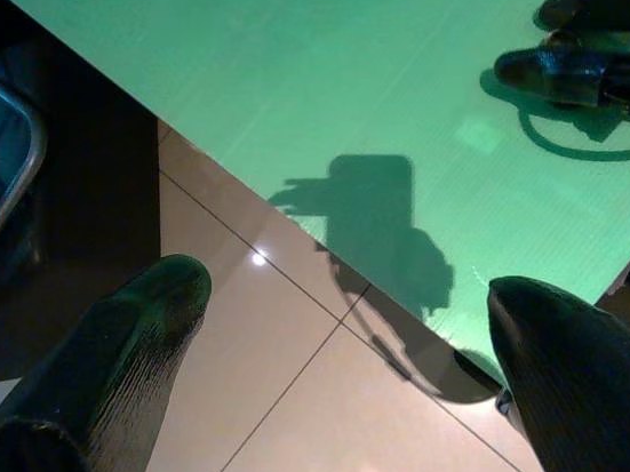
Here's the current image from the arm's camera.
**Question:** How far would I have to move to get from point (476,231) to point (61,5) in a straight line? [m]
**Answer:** 0.347

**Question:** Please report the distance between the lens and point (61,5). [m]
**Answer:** 0.350

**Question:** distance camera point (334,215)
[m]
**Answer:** 0.274

